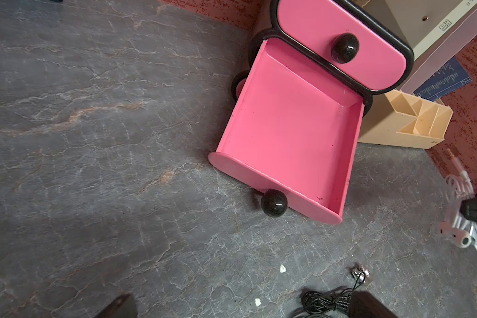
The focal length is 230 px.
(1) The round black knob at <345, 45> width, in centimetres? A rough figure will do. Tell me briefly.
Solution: To fit around the round black knob at <345, 45>, the fingers should spread 3 cm.
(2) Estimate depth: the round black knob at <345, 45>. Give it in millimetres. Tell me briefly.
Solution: The camera sees the round black knob at <345, 45> at a depth of 257 mm.
